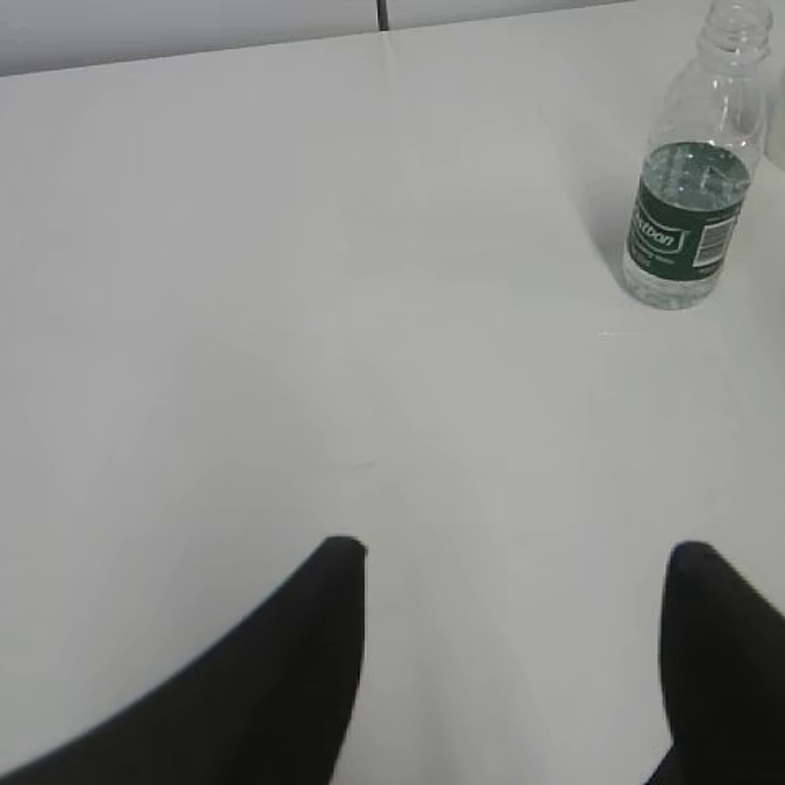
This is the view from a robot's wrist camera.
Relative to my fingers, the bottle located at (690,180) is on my right.
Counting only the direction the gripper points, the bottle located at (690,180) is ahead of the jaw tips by 309 millimeters.
